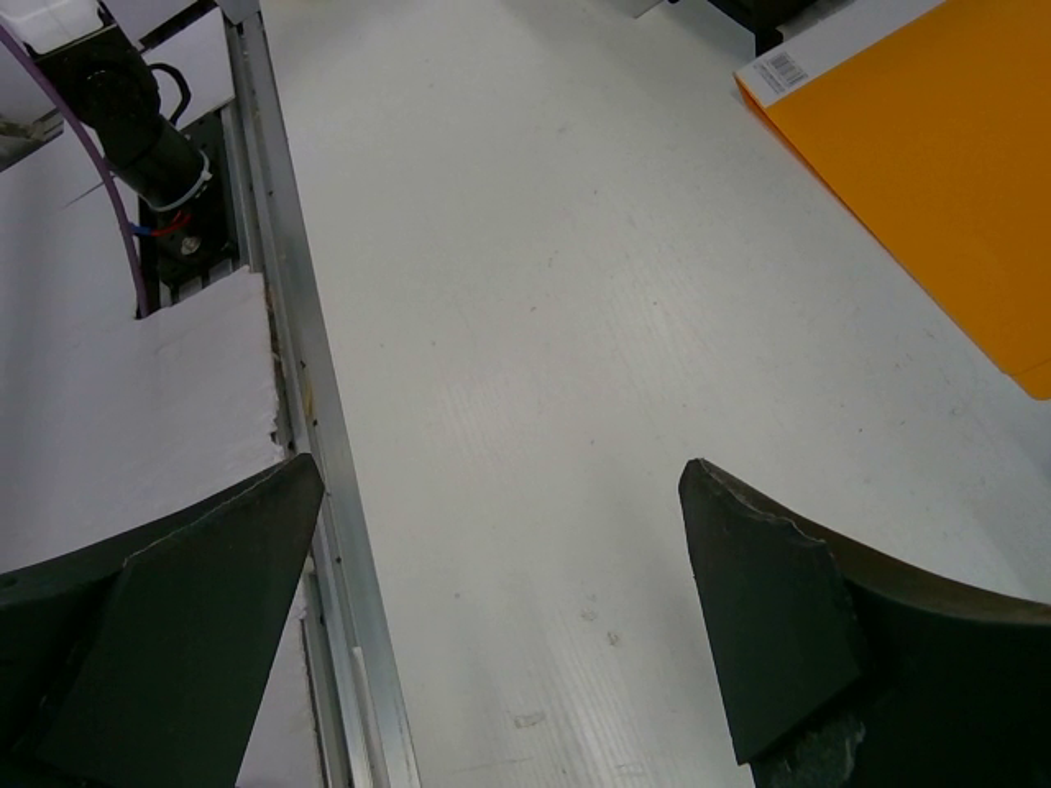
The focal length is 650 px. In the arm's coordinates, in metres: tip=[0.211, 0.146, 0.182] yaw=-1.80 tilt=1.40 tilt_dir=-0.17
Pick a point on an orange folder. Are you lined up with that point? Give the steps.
Orange folder: at (913, 102)
Spot straight below the gripper: (630, 610)
Gap right in the image ≈ 0.176 m
Gap up in the image ≈ 0.252 m
Image right, in the arm's axes = (cos(yaw), sin(yaw)) = (cos(-1.80), sin(-1.80)) = (-0.227, -0.974)
Image up, in the arm's axes = (-sin(yaw), cos(yaw)) = (0.974, -0.227)
Move = gap right × image right + gap up × image up = 0.176 × (-0.227, -0.974) + 0.252 × (0.974, -0.227) = (0.205, -0.229) m
Goal = tip + move = (0.211, 0.146) + (0.205, -0.229) = (0.416, -0.083) m
Length of the move = √(0.205² + (-0.229)²) = 0.307 m
Lined up (within 0.02 m)? 0.307 ≥ 0.02, so no
